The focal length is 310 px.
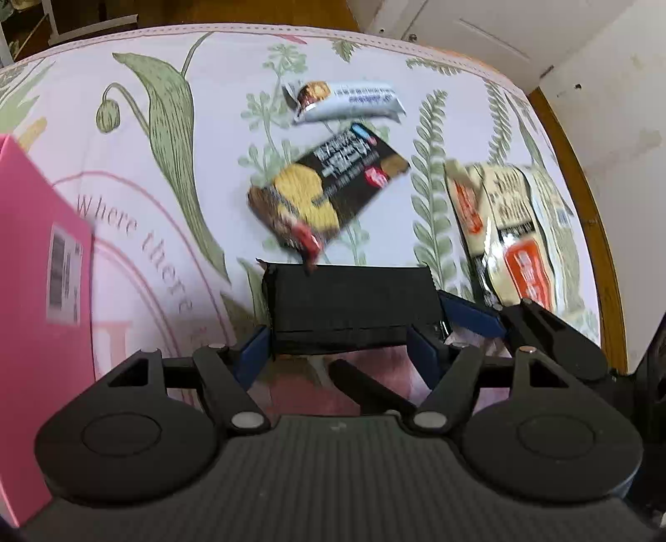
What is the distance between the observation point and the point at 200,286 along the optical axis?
0.584ft

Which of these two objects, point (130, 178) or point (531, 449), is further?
point (130, 178)

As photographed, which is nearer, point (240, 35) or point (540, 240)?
point (540, 240)

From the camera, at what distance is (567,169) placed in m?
1.19

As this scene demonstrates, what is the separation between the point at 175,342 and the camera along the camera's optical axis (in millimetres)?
165

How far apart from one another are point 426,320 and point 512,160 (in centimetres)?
23.9

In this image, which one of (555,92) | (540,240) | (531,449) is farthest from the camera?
(555,92)

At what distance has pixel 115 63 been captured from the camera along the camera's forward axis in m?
0.20

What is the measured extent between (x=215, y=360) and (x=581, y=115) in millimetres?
1726

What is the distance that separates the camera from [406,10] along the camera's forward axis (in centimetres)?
86.2

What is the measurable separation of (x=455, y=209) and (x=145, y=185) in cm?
24.5

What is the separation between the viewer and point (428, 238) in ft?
0.77

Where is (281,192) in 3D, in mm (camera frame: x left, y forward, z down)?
(32, 179, -39)

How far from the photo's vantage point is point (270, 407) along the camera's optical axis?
169 mm

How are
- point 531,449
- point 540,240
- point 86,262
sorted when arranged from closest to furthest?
1. point 531,449
2. point 86,262
3. point 540,240

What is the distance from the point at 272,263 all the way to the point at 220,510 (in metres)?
0.17

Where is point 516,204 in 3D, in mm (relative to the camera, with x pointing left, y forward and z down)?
(-156, 234, -47)

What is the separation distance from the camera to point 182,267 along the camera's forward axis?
178 millimetres

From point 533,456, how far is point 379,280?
0.15 m

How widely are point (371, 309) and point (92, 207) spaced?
20.2 cm

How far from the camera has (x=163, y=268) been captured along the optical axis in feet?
0.57

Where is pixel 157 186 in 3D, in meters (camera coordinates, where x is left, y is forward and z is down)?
(0.123, 0.186, -0.050)

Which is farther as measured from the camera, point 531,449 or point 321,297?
point 321,297
